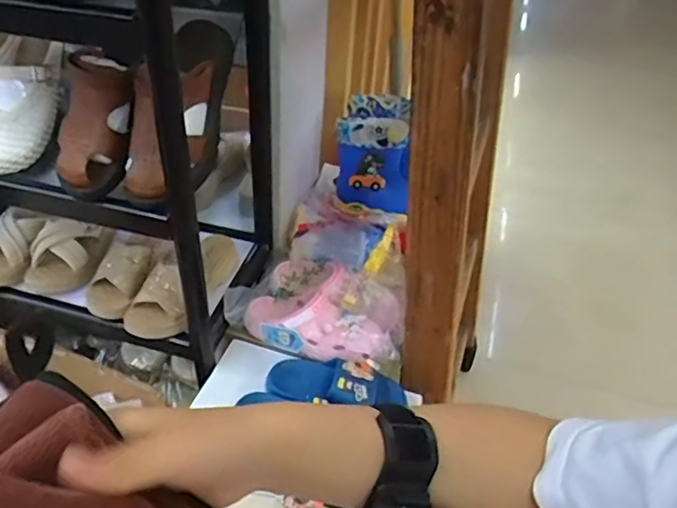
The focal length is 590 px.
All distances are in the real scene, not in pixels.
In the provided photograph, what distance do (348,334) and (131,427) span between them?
26.69 inches

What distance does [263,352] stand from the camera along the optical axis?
99.1 cm

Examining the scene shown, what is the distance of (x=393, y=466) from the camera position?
34.5 cm

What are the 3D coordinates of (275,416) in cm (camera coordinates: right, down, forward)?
(-3.6, 9.1, 32.7)

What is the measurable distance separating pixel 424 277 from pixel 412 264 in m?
0.03

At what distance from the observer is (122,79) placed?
0.75m

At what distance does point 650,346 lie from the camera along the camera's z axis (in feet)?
6.17

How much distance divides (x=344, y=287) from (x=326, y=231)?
143 millimetres

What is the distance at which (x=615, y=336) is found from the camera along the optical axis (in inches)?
75.31

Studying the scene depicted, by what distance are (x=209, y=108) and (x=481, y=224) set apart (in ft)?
2.76

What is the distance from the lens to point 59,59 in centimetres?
82.3

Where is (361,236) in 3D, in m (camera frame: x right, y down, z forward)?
(0.043, -0.033, 1.110)

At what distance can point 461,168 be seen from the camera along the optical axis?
29.79 inches

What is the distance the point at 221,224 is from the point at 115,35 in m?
0.58

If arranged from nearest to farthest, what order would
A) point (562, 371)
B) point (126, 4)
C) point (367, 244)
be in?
point (126, 4)
point (367, 244)
point (562, 371)

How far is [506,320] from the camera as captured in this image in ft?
6.80

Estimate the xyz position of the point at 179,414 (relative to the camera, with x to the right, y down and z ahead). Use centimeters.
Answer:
(-8.1, 8.2, 29.7)

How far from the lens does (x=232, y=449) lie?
29.9 centimetres

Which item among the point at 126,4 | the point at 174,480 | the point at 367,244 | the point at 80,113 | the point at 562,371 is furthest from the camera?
the point at 562,371

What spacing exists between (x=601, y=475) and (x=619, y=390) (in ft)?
5.61

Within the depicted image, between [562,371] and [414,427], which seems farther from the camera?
[562,371]

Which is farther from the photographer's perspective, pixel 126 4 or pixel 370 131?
pixel 370 131

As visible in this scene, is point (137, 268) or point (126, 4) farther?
point (137, 268)
